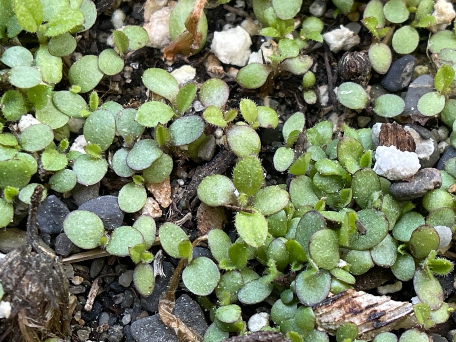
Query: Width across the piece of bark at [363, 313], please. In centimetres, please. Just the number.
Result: 0.8
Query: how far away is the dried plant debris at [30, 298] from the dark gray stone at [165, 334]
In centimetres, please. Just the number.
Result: 2.7
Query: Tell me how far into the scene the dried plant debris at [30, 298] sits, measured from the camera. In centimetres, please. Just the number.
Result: 15.1
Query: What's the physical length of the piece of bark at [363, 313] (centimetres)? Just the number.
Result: 1.8
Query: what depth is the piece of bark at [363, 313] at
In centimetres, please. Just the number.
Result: 15.8
